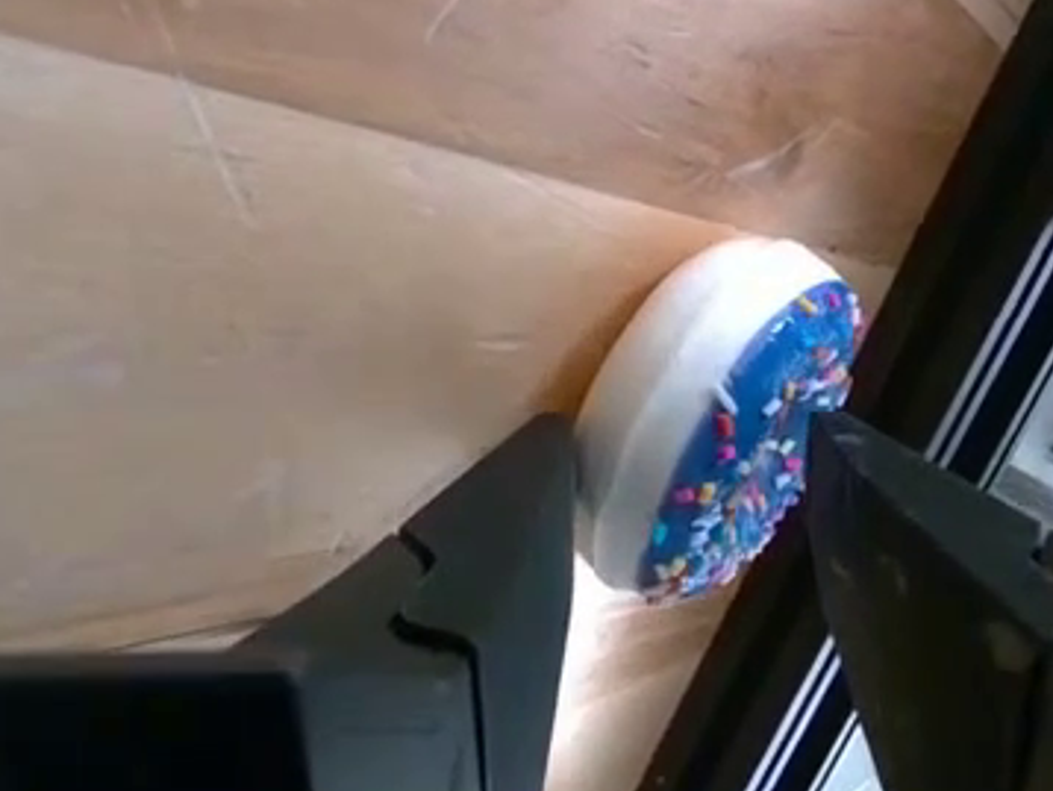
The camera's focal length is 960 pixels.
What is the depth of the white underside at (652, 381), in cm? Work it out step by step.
True size ≈ 1.4 cm
Edge pixels: (609, 353), (708, 417)
Apparent size = √((708 − 609)² + (417 − 353)²) = 118 px
Depth = focal length × true size ÷ apparent size = 960 × 1.4 ÷ 118 = 11.4 cm
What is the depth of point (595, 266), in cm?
11.8
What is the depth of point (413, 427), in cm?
10.7
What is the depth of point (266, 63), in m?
0.076
